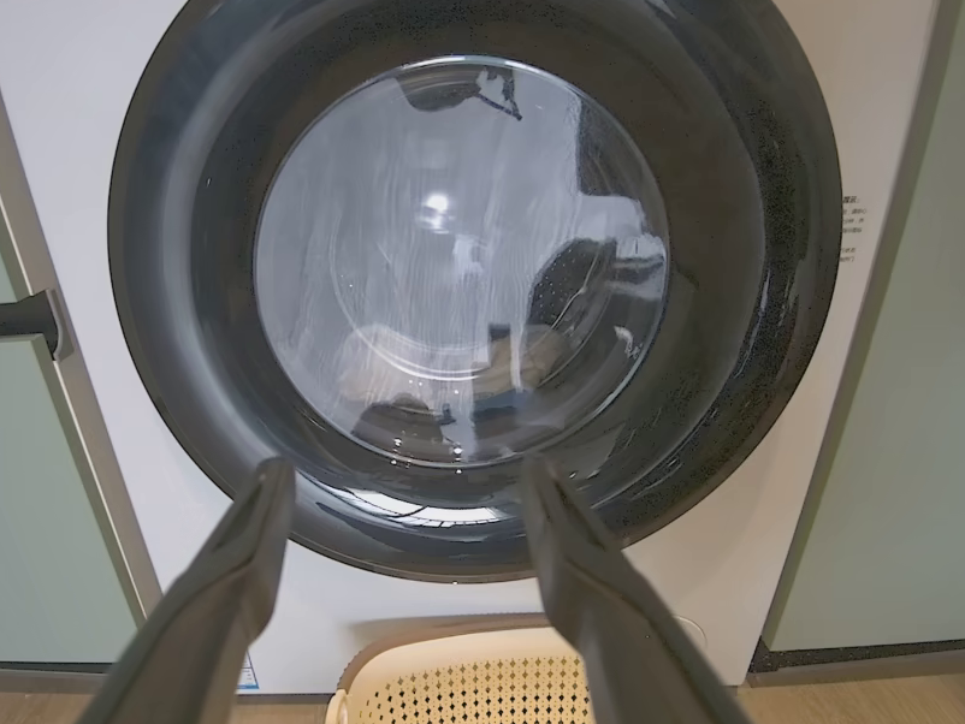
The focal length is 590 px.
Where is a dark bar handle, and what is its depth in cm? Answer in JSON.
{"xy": [11, 318], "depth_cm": 46.7}
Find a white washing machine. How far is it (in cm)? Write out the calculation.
Position in the image: (472, 237)
Edge pixels: (73, 328), (852, 328)
Span in the image = 852 - 73 = 779 px
Real span ≈ 59.6 cm
Distance = focal length · real span / span in the image = 590 · 59.6 / 779 = 45.1 cm
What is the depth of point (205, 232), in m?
0.404
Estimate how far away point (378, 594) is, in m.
0.583
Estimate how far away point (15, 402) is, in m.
0.496
